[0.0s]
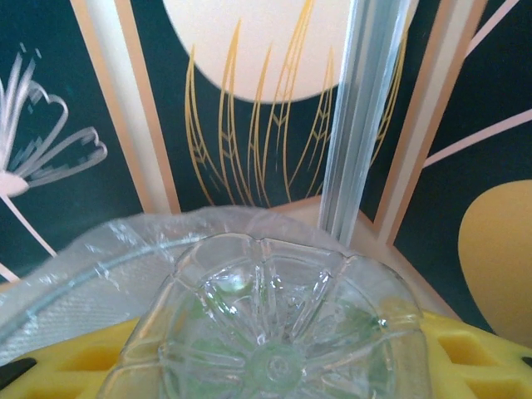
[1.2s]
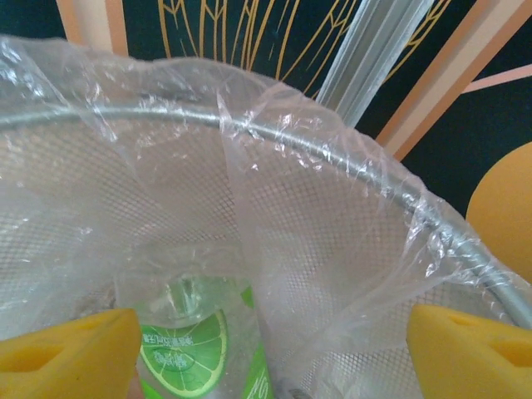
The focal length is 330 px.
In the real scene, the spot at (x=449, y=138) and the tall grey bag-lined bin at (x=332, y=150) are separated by 22.2 centimetres, point to point.
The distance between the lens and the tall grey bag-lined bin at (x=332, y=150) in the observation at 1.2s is 12.4 centimetres.
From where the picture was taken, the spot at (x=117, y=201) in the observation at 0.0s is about 37.3 centimetres away.
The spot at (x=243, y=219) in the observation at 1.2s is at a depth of 15.0 centimetres.
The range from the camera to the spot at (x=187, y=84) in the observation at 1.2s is 12.0 centimetres.
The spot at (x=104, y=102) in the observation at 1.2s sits 10.9 centimetres from the camera.
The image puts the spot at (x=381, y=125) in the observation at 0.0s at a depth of 39.2 centimetres.
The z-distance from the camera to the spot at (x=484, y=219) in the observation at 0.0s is 30.0 centimetres.
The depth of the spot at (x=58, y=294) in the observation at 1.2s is 16.9 centimetres.
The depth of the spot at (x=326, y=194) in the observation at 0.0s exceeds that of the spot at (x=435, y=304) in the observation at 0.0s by 10.7 centimetres.
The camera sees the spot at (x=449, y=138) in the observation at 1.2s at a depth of 29.2 centimetres.
